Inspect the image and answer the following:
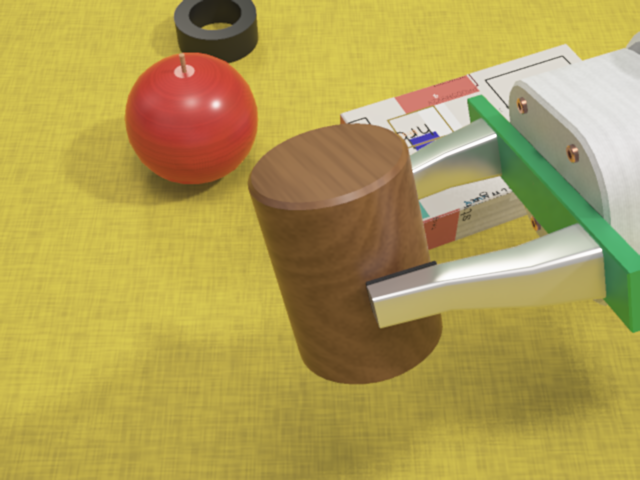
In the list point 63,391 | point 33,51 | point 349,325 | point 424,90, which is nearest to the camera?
point 349,325

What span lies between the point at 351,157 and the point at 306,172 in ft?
0.042

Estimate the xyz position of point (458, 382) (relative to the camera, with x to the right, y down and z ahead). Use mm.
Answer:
(62, 63, 400)

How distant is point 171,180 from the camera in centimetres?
46.2

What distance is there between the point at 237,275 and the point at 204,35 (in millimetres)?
166

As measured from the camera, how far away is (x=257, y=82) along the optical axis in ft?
1.742

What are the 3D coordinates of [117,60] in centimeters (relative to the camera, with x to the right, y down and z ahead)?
(-12.3, -10.9, 54.5)

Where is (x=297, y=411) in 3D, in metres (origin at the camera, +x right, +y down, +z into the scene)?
(-0.010, 0.075, 0.392)

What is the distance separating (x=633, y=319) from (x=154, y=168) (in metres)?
0.291

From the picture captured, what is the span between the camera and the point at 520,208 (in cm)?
45.5

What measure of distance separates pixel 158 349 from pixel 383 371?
0.607 ft

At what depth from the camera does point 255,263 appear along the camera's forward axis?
0.444 metres

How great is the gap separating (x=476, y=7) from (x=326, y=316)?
38.4 centimetres

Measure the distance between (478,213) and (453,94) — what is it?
79 mm

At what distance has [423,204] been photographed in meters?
0.435

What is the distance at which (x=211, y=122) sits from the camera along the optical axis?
1.427 ft

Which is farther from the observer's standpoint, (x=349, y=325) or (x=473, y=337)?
(x=473, y=337)

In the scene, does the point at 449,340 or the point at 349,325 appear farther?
the point at 449,340

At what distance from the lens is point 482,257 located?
9.14 inches

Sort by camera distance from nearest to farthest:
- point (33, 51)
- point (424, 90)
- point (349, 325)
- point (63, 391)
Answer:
point (349, 325) → point (63, 391) → point (424, 90) → point (33, 51)

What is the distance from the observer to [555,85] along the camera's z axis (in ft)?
0.836

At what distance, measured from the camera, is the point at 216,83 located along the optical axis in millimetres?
440

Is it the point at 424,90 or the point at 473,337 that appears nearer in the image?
the point at 473,337
